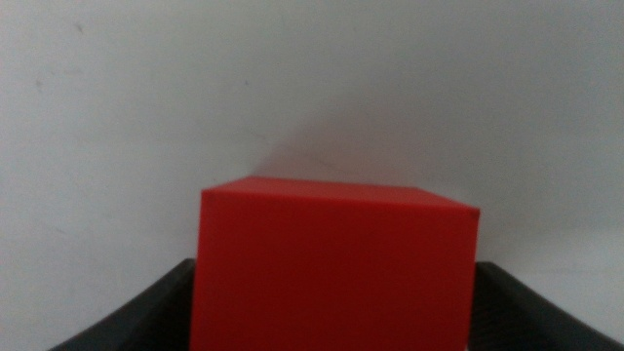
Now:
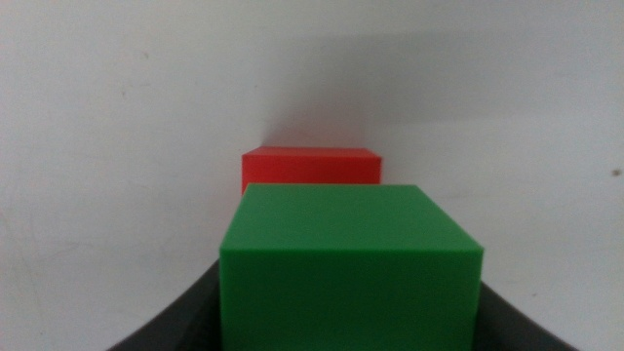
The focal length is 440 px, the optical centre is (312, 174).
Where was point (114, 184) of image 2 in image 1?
[14, 224]
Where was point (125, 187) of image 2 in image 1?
[30, 230]
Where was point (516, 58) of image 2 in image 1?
out of view
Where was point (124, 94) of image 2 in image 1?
[40, 84]
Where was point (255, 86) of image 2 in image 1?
[245, 83]
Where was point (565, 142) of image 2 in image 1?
out of view
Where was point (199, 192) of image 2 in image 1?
[145, 244]
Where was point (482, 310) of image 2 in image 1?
on the gripper
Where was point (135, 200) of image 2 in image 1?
[44, 251]
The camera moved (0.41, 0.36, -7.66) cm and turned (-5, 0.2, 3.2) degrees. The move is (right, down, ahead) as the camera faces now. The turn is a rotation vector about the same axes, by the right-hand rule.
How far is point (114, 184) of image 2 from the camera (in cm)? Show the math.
Same point in image 1: (14, 224)
Lens distortion: small
Corrected for the turn = (14, 224) rotated by (5, -0.2, -3.2) degrees = (16, 202)
Parallax in x = 16 - 114 = -98 px
Pixels from centre = 16 - 312 = -296 px
Depth = (focal length * move right - pixels from centre * move ahead) / parallax = (440 * 0.41 - (-296) * (-7.66)) / (-98) = (180.4 - 2267.36) / (-98) = -2086.96 / (-98) = 21.3 cm
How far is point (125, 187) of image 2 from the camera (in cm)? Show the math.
Same point in image 1: (30, 230)
Lens distortion: small
Corrected for the turn = (30, 230) rotated by (5, -0.2, -3.2) degrees = (33, 207)
Parallax in x = 33 - 125 = -92 px
Pixels from centre = 33 - 312 = -279 px
Depth = (focal length * move right - pixels from centre * move ahead) / parallax = (440 * 0.41 - (-279) * (-7.66)) / (-92) = (180.4 - 2137.14) / (-92) = -1956.74 / (-92) = 21.3 cm
